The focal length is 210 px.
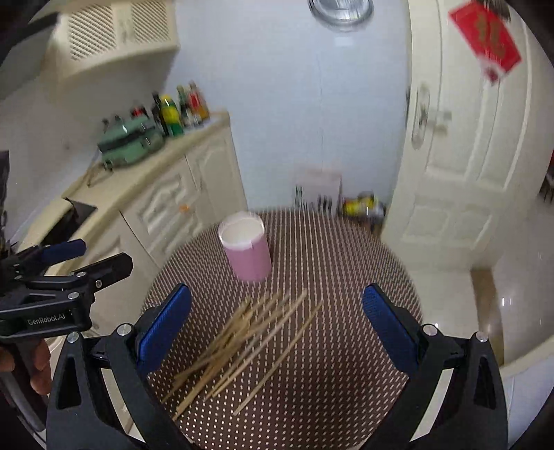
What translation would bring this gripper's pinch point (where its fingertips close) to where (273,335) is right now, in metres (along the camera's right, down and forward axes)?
(-0.007, 0.144, 0.189)

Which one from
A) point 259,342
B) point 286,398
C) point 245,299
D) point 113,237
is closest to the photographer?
point 286,398

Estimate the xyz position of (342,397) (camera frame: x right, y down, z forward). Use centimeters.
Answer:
(9.7, 25.3, 22.8)

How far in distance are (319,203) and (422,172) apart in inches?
21.44

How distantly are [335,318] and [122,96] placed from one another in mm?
1459

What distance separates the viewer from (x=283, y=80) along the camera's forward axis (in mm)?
850

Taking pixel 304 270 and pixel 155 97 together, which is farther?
pixel 155 97

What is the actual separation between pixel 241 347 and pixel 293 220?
319 millimetres

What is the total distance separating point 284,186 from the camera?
1.287 meters

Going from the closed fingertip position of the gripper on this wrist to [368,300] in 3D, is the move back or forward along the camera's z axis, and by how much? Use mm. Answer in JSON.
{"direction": "back", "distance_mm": 22}

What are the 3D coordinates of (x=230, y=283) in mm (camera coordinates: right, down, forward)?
(-92, 113, 405)

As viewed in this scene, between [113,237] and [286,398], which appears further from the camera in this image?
[113,237]

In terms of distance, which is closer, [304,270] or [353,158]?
[304,270]

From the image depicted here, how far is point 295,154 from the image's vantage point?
3.663 ft

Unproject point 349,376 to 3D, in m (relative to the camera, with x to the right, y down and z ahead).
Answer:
(0.110, 0.228, 0.252)

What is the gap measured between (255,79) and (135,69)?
81.2 cm

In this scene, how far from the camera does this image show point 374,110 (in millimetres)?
808

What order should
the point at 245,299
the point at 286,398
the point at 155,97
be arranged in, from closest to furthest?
1. the point at 286,398
2. the point at 245,299
3. the point at 155,97

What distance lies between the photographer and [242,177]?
134.4 cm

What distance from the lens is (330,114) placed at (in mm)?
897

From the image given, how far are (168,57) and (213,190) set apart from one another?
36.02 inches

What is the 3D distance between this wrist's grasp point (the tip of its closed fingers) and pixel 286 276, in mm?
283

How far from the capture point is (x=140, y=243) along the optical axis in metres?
0.685

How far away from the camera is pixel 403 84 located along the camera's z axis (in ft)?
2.178

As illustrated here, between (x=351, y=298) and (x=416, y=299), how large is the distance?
5.16 inches

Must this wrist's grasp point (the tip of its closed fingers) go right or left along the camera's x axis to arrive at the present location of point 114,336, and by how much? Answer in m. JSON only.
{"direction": "left", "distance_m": 0.067}

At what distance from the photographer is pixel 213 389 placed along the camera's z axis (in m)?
0.249
